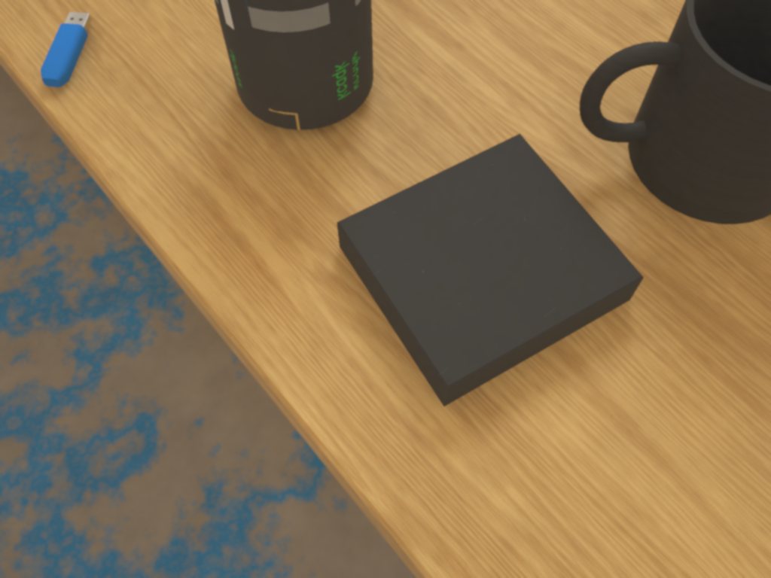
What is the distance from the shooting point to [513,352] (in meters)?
0.322

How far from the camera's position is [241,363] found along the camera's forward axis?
3.355ft

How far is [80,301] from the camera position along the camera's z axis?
3.508 feet

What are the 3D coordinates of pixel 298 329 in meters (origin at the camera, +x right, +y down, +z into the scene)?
(-0.040, 0.019, 0.351)

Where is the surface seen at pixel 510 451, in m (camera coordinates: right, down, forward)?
(0.053, 0.070, 0.323)

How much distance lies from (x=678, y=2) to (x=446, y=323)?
10.65 inches

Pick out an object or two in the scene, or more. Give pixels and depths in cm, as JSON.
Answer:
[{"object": "mug", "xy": [699, 111], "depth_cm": 33.0}]

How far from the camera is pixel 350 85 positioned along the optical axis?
0.386m

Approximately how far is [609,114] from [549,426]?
18.3 centimetres

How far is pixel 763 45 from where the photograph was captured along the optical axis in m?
0.380

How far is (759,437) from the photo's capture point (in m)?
0.325

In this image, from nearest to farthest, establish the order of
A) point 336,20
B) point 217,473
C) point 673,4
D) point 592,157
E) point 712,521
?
point 712,521, point 336,20, point 592,157, point 673,4, point 217,473

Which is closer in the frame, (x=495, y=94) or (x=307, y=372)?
(x=307, y=372)

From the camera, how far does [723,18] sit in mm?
369

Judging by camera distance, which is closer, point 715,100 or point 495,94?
point 715,100

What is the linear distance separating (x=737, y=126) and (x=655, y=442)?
140mm

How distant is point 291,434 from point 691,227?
2.276ft

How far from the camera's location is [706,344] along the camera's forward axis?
0.346 m
